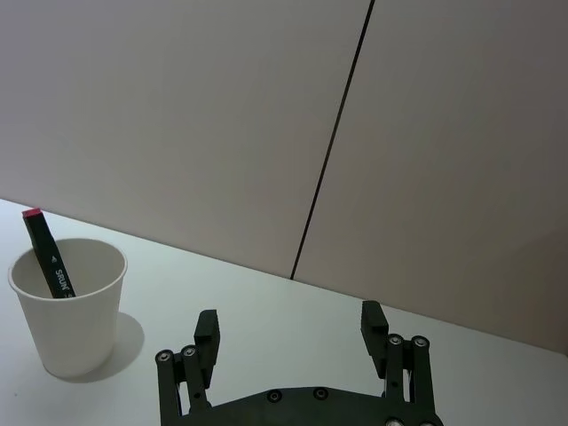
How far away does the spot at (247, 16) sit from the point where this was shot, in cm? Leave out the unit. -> 37.9
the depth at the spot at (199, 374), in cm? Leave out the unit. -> 14.6
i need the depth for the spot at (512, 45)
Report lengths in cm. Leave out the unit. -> 34.8
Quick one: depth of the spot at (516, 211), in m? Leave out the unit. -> 0.423
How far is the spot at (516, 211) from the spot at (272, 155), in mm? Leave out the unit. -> 308
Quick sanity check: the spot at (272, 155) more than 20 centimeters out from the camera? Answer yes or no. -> yes
